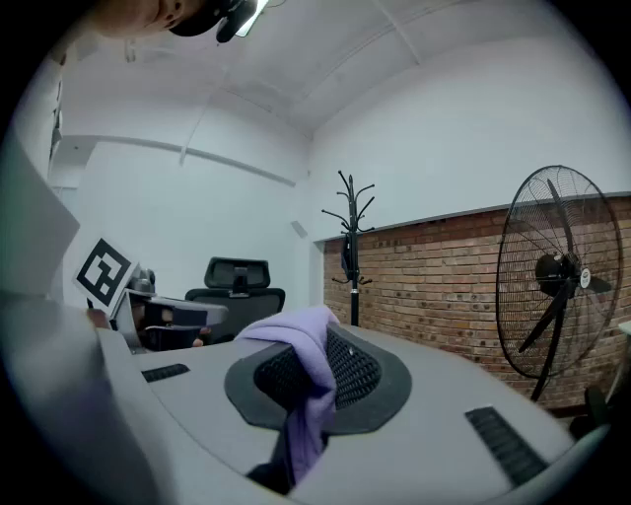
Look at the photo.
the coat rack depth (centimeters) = 87.6
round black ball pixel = Not found
